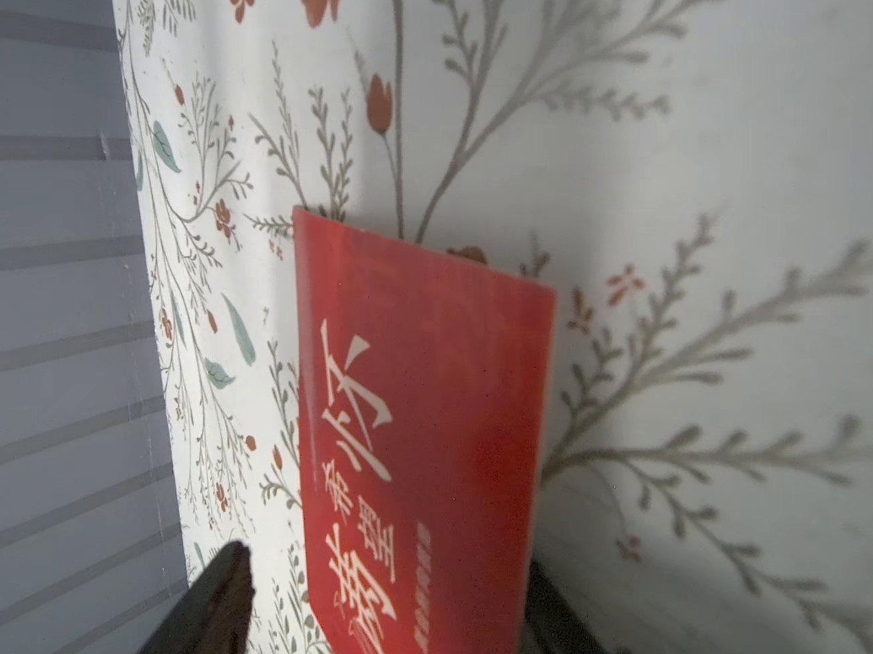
Query: which way in the cam pic up or down so the jaws face the red card
Result: up
Query: How far forward along the gripper's pointing direction does the red card sit relative to the gripper's fingertips? Round it.
Result: around 1 cm
